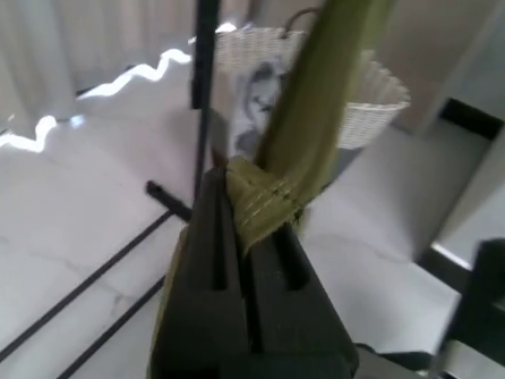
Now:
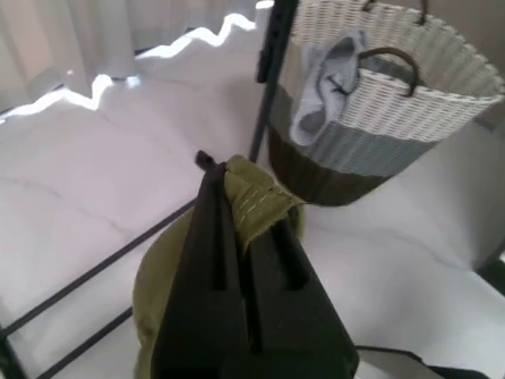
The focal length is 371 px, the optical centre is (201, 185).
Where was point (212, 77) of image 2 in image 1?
[154, 110]
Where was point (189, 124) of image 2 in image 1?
[136, 156]
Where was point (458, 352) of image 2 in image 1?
[412, 340]
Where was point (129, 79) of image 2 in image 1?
[73, 120]
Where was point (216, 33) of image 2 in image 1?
[155, 68]
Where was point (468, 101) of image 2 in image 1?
[379, 109]
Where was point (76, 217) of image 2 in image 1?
[28, 261]
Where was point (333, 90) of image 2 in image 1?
[261, 109]
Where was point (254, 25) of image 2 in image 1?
[189, 58]
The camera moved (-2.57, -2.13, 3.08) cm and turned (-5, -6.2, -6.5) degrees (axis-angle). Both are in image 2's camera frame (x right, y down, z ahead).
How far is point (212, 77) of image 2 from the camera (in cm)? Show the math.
Same point in image 1: (154, 110)
Lens distortion: small
With the camera's turn undone = (154, 110) rotated by (5, 6.2, 6.5) degrees = (205, 74)
Parallax in x = 205 - 212 = -7 px, too small to triangulate
Depth ≈ 139.3 cm
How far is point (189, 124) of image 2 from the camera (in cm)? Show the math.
Same point in image 1: (136, 156)
Lens distortion: small
With the camera's turn undone = (136, 156) rotated by (5, 6.2, 6.5) degrees = (182, 119)
Parallax in x = 182 - 189 = -7 px, too small to triangulate
Depth ≈ 125.4 cm
